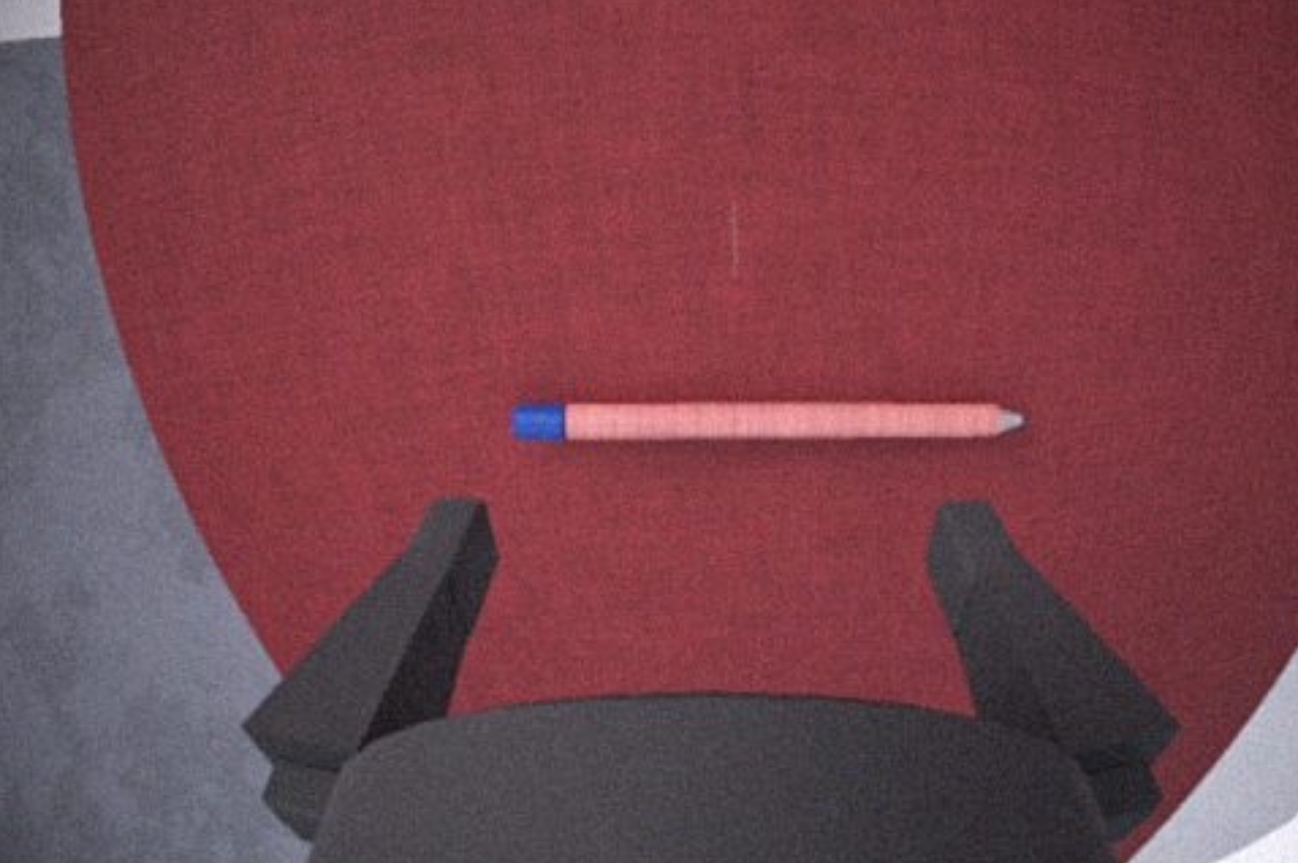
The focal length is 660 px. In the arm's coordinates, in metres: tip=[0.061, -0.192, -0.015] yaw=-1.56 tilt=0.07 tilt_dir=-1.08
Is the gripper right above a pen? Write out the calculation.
Pen: at (756, 422)
Going straight down, the gripper lands at: (693, 348)
Gap right in the picture ≈ 0.015 m
Gap up in the picture ≈ -0.016 m
Picture right, in the arm's axes = (cos(yaw), sin(yaw)) = (cos(-1.56), sin(-1.56)) = (0.011, -1.000)
Picture up, in the arm's axes = (-sin(yaw), cos(yaw)) = (1.000, 0.011)
Move = gap right × picture right + gap up × picture up = 0.015 × (0.011, -1.000) + (-0.016) × (1.000, 0.011) = (-0.016, -0.015) m
Target = tip + move = (0.061, -0.192) + (-0.016, -0.015) = (0.045, -0.207) m
Length of the move = √((-0.016)² + (-0.015)²) = 0.022 m
Lined up (within 0.02 m)? 0.022 ≥ 0.02, so no
